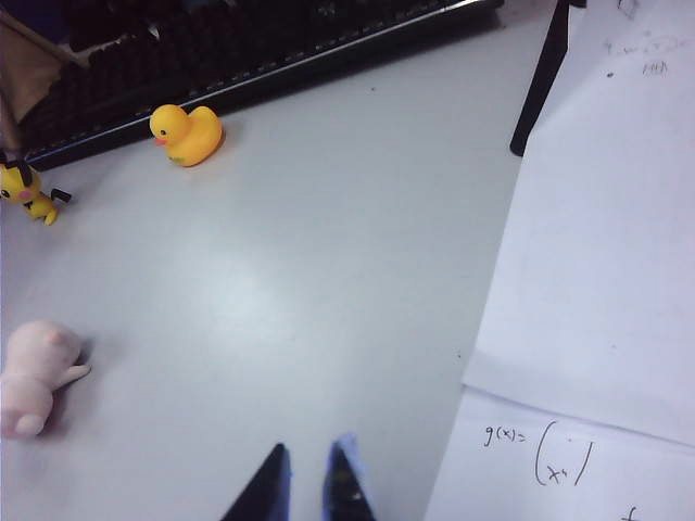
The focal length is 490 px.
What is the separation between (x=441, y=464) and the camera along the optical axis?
17.8 cm

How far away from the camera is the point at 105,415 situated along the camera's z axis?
0.807ft

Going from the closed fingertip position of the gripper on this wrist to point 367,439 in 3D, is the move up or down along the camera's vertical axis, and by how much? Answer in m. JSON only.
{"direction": "down", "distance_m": 0.033}

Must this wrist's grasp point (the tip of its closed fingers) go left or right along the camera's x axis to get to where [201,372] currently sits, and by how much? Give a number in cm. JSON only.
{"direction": "left", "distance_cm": 6.6}

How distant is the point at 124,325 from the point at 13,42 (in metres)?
0.392

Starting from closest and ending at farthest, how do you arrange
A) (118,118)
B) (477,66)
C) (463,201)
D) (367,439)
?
(367,439), (463,201), (477,66), (118,118)

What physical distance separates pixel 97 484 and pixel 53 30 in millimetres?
582

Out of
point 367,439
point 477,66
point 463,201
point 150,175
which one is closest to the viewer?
point 367,439

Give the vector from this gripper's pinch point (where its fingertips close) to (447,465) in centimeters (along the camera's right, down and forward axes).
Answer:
(4.3, 3.6, 8.1)

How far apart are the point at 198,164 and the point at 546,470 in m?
0.317

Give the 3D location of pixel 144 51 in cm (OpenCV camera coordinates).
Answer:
(-19.2, -19.1, 45.7)

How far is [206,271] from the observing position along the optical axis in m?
0.292

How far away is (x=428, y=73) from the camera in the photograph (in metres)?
0.356

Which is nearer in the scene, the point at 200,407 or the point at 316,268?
the point at 200,407

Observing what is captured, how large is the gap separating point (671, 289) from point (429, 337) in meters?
0.096

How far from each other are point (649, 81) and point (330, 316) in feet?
0.710

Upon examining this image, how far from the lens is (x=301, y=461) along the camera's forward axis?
19.6 centimetres

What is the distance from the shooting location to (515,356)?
0.640 feet

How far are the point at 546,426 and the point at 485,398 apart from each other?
23 mm

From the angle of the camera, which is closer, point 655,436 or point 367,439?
point 655,436

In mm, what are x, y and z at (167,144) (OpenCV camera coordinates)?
(-138, -85, 367)

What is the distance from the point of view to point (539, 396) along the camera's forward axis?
0.596 feet

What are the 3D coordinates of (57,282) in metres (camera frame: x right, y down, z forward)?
(-0.202, 0.016, 0.337)

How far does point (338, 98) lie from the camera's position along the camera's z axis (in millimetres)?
376

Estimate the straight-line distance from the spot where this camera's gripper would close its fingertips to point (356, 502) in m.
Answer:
0.017

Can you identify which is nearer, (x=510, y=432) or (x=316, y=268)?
(x=510, y=432)

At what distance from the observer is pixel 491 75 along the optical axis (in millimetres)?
328
